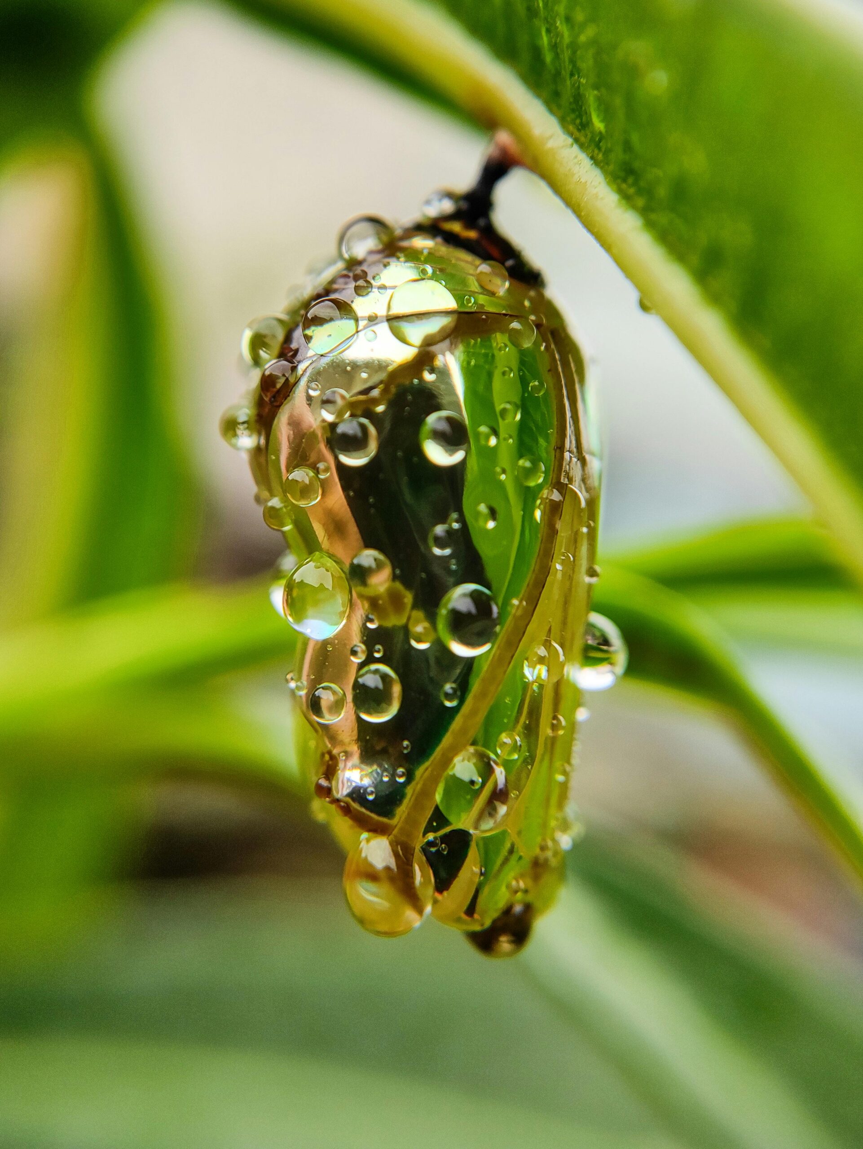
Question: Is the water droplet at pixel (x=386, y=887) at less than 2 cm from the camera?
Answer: No

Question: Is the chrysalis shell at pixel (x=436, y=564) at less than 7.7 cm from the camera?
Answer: Yes

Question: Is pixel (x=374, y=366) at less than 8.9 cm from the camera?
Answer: Yes

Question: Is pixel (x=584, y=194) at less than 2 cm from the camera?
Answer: No

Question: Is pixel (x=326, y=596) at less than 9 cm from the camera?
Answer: Yes

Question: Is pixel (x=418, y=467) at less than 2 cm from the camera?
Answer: No

